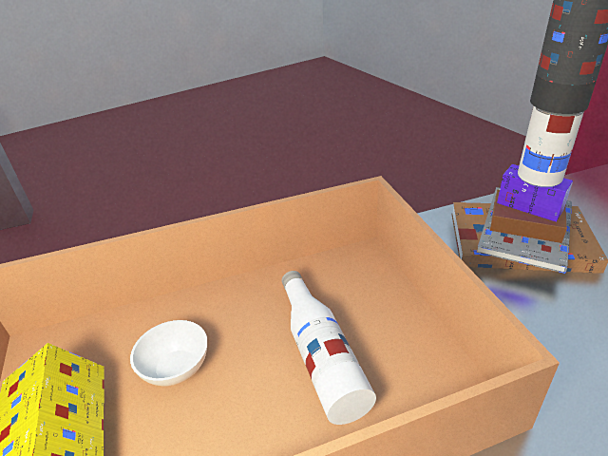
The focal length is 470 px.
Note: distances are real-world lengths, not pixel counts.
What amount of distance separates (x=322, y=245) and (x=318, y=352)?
26.2cm

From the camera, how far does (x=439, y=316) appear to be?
0.66 metres

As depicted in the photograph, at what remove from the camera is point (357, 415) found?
0.54 meters

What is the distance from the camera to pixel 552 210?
0.71 m

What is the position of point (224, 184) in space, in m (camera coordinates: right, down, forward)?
(-0.437, -0.239, 2.608)

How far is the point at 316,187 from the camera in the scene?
2525mm

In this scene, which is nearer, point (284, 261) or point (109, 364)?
point (109, 364)

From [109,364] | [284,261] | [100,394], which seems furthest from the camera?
[284,261]

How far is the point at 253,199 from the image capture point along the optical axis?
2465 millimetres

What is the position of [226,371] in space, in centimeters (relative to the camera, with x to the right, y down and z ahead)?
(-10.0, 18.7, 61.4)

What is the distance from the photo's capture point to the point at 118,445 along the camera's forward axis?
54.5cm

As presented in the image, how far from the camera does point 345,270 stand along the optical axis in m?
0.76

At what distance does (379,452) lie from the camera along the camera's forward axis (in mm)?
427

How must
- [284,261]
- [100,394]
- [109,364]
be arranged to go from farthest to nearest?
1. [284,261]
2. [109,364]
3. [100,394]

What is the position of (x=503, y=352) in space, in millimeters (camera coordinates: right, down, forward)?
(229, 143, 525)

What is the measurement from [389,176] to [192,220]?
2007 mm

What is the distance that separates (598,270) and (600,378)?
0.688 feet

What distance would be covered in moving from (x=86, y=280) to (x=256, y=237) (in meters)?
0.25

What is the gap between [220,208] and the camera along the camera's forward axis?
2.42m

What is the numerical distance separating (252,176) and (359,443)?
2337 mm

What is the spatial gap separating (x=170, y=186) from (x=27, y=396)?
2.21m

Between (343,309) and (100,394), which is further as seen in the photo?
(343,309)
